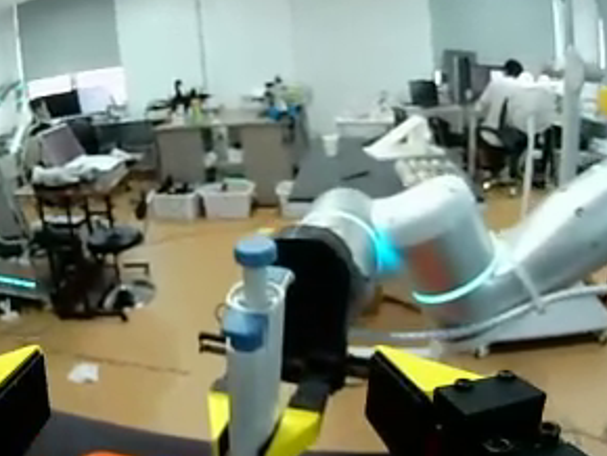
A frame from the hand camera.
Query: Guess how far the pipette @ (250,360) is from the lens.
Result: Approximately 0.6 ft
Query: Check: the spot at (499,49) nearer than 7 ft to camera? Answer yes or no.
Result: No
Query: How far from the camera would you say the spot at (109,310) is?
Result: Approximately 7.2 ft
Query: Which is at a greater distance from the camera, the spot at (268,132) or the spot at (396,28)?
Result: The spot at (396,28)
